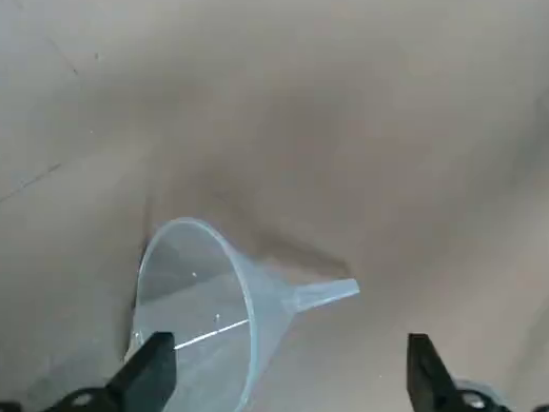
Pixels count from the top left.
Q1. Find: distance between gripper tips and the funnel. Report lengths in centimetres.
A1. 8.2 cm

